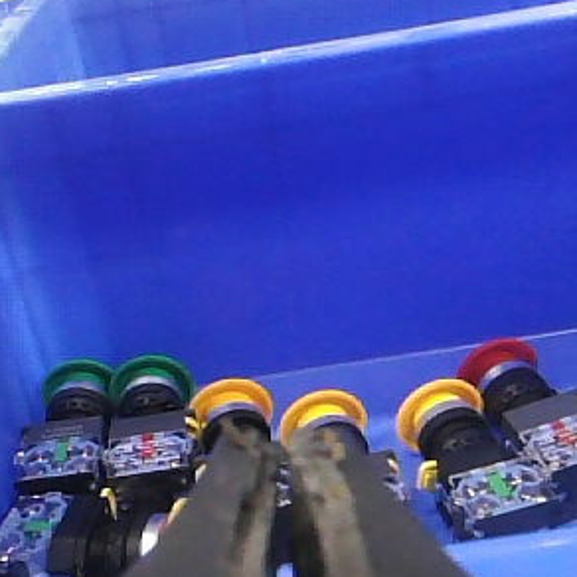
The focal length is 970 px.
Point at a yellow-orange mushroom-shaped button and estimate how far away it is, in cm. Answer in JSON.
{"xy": [441, 392], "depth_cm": 40.6}
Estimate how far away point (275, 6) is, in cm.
72.8
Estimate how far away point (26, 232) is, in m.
0.440
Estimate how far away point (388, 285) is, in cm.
46.5
